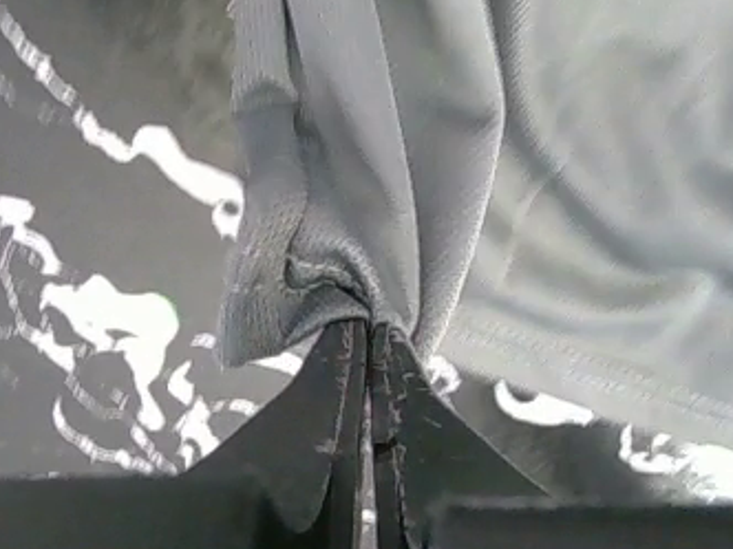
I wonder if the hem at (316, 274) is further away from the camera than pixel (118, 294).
nope
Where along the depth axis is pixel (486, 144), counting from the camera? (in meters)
0.199
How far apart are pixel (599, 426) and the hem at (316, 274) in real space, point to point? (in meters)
0.162
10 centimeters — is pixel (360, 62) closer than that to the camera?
nope
